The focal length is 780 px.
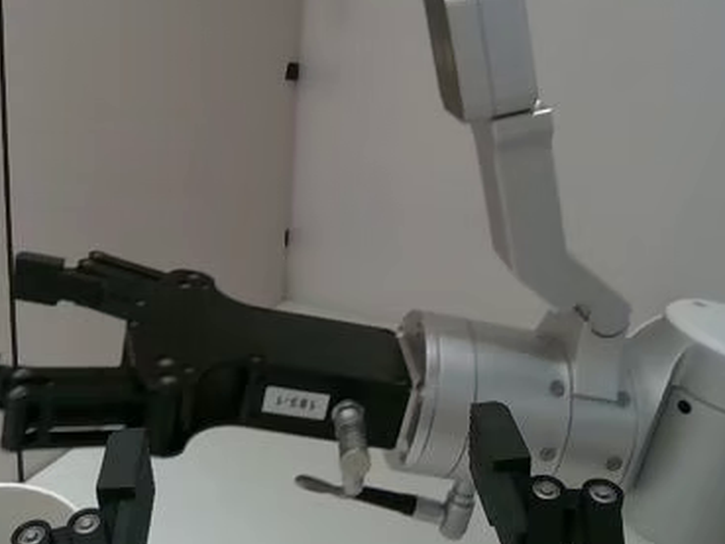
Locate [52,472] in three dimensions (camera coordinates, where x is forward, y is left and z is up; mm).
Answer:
(519, 210, -135)

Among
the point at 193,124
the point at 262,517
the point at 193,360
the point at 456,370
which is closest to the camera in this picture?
the point at 193,360

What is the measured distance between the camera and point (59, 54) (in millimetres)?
456

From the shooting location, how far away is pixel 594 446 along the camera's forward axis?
0.285 m

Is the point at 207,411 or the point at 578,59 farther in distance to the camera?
the point at 578,59

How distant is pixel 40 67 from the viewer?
1.452 ft

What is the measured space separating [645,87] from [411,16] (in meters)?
0.214

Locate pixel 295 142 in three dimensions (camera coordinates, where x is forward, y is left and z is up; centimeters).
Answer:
(78.6, 6.9, 13.3)

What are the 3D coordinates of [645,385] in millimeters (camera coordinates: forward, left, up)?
(292, -99, -39)

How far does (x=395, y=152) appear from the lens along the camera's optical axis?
0.756m

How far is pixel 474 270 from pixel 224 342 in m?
0.528

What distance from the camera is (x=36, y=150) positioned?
45.4 cm

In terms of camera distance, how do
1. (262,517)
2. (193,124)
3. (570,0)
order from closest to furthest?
(262,517)
(193,124)
(570,0)

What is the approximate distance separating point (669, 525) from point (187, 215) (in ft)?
1.450

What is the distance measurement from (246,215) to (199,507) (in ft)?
1.006

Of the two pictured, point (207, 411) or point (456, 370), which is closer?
point (207, 411)

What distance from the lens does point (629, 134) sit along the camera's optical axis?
2.274 ft

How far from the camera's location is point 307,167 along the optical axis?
2.588 ft

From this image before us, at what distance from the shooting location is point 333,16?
0.733 meters

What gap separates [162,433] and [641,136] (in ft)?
1.871

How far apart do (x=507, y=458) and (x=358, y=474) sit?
9.3cm

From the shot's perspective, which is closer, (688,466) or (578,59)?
(688,466)

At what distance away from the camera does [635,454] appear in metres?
0.291
